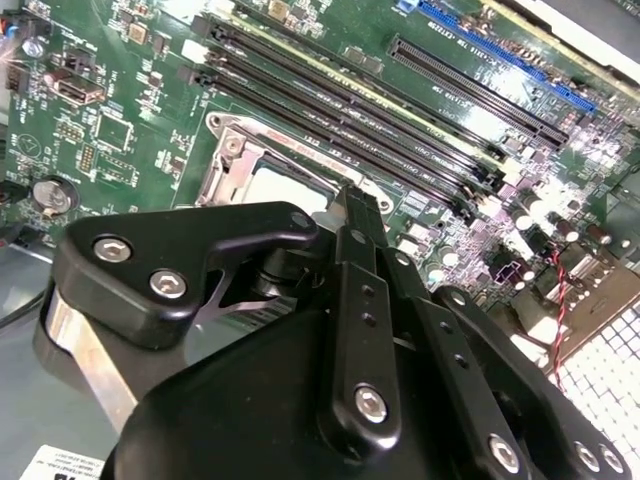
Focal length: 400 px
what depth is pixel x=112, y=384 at That's 0.07 meters.
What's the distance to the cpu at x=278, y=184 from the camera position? 0.20 meters.
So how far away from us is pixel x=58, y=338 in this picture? That's 0.08 meters.
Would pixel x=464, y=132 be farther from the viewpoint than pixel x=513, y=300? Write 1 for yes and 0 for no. 0
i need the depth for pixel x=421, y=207 Close to 0.21 meters.
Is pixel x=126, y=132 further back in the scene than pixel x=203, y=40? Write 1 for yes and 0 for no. 1
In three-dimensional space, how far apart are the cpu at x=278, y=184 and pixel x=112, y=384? Just about 0.14 meters.
